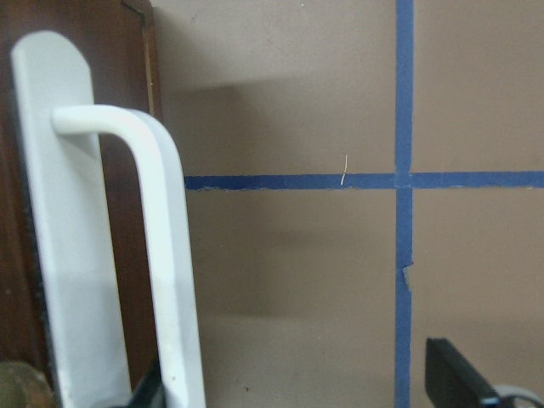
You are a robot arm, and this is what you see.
(1) The white bar handle located at (162, 256) is to the right of the end effector, true?
Solution: No.
(2) in gripper frame, up/down to the white bar handle located at (162, 256)? I need it in cm.
Solution: 4.6 centimetres up.
(3) distance camera the white bar handle located at (162, 256)
I need it in cm.
Solution: ~12.2 centimetres.
